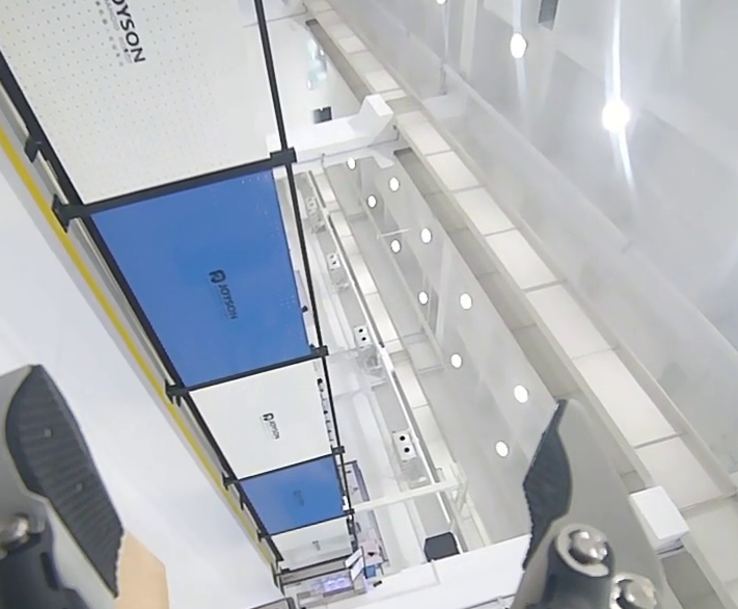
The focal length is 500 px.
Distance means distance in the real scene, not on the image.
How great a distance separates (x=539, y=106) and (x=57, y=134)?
17.766 feet

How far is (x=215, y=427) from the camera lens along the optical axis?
12.085ft

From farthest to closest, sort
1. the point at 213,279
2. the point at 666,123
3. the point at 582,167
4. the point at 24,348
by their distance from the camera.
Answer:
the point at 582,167, the point at 666,123, the point at 213,279, the point at 24,348

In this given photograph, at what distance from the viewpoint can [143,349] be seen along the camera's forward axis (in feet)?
10.033

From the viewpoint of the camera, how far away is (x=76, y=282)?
2.293 m

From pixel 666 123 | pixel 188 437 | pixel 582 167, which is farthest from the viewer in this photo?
pixel 582 167

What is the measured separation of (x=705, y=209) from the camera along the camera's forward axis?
4.778m

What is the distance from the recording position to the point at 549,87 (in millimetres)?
6021

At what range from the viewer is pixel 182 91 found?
7.224 ft

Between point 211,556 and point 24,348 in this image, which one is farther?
point 211,556

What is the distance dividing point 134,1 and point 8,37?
0.511 metres

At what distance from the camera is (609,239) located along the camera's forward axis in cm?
566.1

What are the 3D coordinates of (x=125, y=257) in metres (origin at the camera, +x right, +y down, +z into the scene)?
(-1.311, -0.266, 2.590)

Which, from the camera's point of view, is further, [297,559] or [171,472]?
[297,559]

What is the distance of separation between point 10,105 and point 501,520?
21.719ft

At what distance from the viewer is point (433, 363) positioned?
770.1cm

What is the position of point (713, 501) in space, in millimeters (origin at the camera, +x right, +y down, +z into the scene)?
(3244, 1846, 4714)

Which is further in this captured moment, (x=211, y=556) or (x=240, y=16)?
(x=211, y=556)

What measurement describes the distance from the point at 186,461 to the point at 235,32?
262.0 centimetres

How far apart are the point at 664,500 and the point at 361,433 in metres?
3.695

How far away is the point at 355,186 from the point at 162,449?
6.170 metres

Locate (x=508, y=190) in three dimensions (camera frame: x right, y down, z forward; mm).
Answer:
(1742, -1416, 6819)

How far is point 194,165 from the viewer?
2.412m
